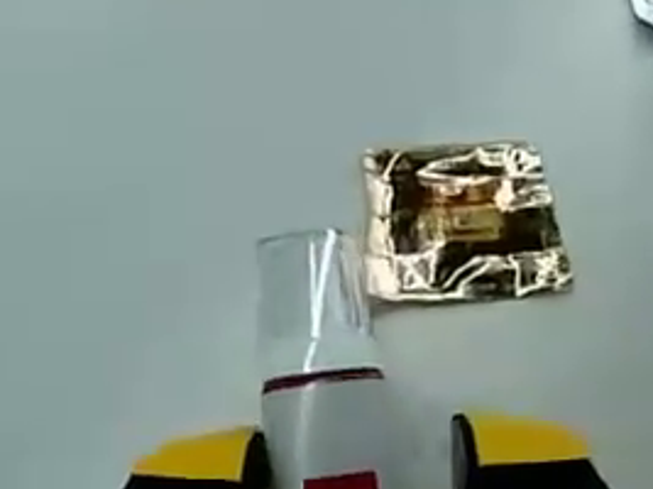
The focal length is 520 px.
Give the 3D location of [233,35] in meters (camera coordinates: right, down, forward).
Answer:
(-0.046, -0.100, 0.232)

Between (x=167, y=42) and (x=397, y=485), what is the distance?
225 millimetres

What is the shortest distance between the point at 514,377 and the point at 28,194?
0.189 m

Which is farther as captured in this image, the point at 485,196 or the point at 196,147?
the point at 196,147

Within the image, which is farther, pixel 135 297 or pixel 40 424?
pixel 135 297

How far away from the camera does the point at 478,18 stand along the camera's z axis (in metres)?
0.225

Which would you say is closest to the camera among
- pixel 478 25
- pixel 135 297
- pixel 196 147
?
pixel 135 297

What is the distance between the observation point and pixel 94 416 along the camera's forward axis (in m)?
0.134

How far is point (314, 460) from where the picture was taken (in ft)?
0.314

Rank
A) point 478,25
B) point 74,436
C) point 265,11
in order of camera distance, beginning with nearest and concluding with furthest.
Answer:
1. point 74,436
2. point 478,25
3. point 265,11

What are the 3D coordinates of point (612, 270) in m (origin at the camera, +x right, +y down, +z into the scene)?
(0.089, 0.010, 0.145)

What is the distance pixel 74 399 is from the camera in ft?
0.449

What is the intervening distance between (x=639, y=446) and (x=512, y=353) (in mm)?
46

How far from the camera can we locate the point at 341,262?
0.438 feet

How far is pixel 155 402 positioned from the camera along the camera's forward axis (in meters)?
0.136

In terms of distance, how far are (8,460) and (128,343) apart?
0.185 ft

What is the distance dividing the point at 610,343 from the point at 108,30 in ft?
0.910

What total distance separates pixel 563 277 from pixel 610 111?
8.6cm

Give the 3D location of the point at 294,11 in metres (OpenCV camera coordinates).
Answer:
(-0.017, -0.117, 0.241)

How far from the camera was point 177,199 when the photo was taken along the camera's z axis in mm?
177

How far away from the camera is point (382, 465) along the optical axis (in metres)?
0.095

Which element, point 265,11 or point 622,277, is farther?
point 265,11

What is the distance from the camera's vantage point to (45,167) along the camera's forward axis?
0.193 metres
